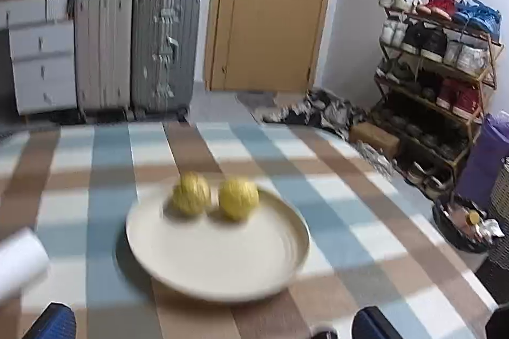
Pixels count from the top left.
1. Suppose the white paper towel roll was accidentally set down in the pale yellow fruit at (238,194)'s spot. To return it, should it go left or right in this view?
left
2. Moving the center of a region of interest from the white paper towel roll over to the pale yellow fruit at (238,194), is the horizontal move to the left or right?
right
